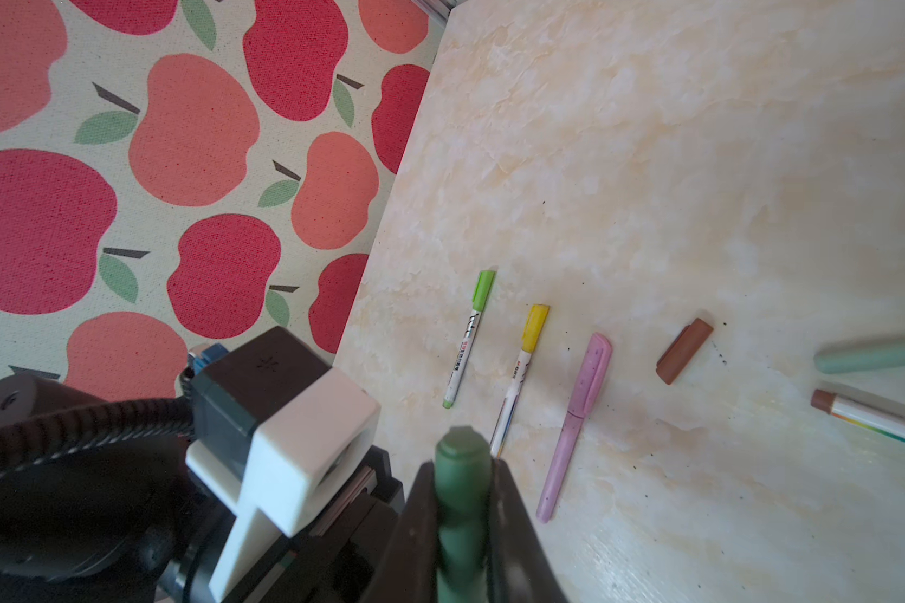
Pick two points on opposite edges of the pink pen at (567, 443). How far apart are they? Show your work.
Actual size ~ 13.6 cm
Endpoints: (541, 521), (604, 337)
Size in pixels = sqrt((604 - 541)**2 + (521 - 337)**2) = 194 px
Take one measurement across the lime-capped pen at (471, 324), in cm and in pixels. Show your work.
Actual size ~ 14.0 cm
Endpoints: (446, 407), (488, 269)
Size in pixels = sqrt((488 - 446)**2 + (407 - 269)**2) = 144 px
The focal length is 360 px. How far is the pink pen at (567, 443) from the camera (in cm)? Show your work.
Depth = focal length * actual size / size in pixels = 360 * 13.6 / 194 = 25.2 cm
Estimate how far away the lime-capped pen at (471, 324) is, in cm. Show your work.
Depth = focal length * actual size / size in pixels = 360 * 14.0 / 144 = 35.0 cm
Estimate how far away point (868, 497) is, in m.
0.164
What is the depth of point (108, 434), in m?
0.096
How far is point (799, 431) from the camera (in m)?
0.186
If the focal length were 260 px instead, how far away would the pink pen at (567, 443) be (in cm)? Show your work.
Depth = focal length * actual size / size in pixels = 260 * 13.6 / 194 = 18.2 cm
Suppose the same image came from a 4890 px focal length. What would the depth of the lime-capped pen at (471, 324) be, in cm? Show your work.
Depth = focal length * actual size / size in pixels = 4890 * 14.0 / 144 = 475.4 cm
